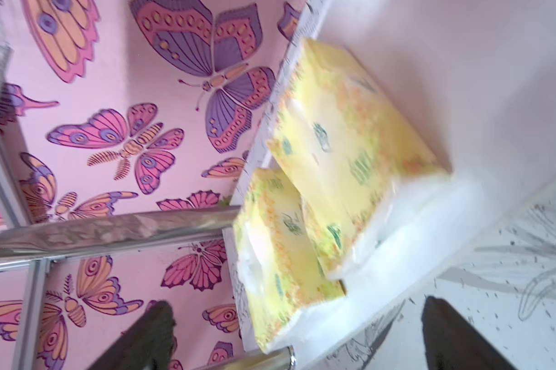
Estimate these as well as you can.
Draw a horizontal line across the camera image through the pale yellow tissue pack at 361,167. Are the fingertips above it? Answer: No.
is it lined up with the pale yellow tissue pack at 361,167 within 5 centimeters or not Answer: Yes.
